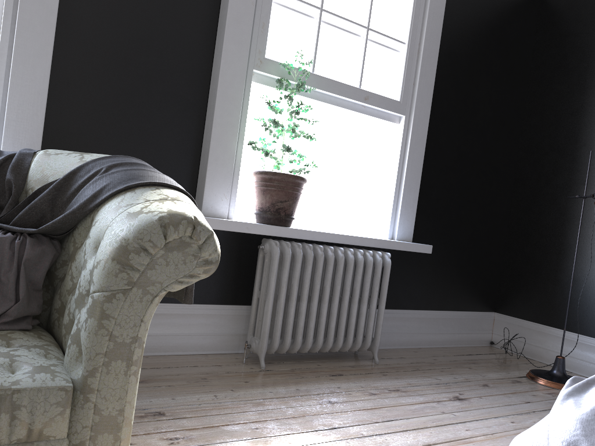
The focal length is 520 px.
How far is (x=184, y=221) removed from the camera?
1.55 meters

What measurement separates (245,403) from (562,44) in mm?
4345

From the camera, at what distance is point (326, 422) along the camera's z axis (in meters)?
2.54

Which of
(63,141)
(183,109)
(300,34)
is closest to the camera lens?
(63,141)

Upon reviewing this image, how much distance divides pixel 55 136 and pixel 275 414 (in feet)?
6.30

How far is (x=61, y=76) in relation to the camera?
2856mm

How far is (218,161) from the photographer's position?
3.25 meters

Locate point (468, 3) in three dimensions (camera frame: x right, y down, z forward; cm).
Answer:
(149, -201, 449)

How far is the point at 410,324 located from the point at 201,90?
261cm

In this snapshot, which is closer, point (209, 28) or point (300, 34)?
point (209, 28)

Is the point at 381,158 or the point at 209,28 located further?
the point at 381,158

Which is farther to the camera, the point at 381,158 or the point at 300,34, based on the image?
the point at 381,158

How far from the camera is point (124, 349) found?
1.50 m

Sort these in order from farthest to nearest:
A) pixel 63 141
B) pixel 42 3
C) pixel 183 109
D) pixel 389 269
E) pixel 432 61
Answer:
pixel 432 61
pixel 389 269
pixel 183 109
pixel 63 141
pixel 42 3

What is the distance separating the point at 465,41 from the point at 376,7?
43.3 inches

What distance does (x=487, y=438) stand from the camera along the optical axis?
2607 millimetres

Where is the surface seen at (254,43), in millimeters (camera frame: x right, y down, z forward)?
(-277, -1228, 3337)

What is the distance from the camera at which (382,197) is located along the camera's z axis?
14.3 feet

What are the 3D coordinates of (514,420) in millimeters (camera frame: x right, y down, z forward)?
(1242, 1070, 2948)

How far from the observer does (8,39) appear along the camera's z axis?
2612 mm

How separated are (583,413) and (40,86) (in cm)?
281

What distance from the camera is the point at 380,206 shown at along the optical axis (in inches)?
172

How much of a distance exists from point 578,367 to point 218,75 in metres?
3.72
